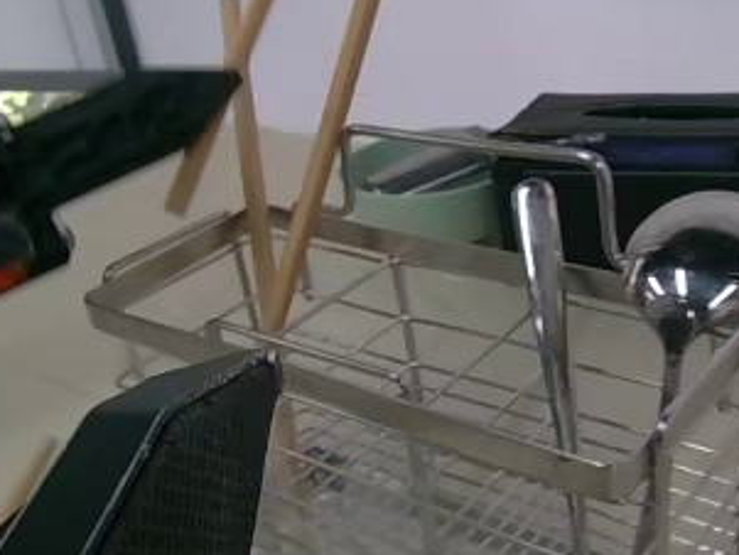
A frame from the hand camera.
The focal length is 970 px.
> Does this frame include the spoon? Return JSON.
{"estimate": true}
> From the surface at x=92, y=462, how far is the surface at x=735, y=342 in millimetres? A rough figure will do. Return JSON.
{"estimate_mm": 210}
